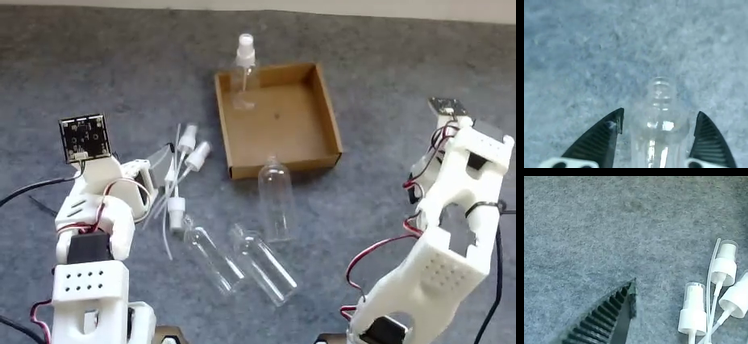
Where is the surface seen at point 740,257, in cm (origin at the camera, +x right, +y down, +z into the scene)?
(10.3, -0.3, 23.9)

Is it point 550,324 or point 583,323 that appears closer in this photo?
point 583,323

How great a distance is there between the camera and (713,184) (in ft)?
0.94

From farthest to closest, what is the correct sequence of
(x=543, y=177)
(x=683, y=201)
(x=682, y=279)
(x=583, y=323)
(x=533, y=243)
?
(x=543, y=177) → (x=683, y=201) → (x=533, y=243) → (x=682, y=279) → (x=583, y=323)

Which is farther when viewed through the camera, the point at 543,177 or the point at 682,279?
the point at 543,177

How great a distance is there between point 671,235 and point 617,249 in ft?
0.19

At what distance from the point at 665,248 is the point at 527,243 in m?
0.14

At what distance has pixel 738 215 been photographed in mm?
263

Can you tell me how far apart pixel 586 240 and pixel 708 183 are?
0.518 ft

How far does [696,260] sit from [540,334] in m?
0.15

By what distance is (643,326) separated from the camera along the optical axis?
8.28 inches

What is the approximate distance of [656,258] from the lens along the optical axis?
240mm

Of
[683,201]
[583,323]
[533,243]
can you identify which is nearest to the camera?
[583,323]

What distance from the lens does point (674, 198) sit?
276 millimetres

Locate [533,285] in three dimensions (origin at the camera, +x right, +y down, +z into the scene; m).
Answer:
(-0.094, 0.024, 0.230)

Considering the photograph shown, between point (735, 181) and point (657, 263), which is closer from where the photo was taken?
point (657, 263)

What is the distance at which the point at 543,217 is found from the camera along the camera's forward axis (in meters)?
0.27

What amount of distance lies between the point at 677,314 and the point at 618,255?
81mm

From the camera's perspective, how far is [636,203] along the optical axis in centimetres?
27.4

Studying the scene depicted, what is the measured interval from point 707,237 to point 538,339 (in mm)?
183

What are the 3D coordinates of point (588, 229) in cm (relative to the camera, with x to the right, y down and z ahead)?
(-5.0, -3.3, 25.8)

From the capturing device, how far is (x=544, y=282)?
0.23m

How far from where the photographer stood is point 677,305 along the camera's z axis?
0.22 m
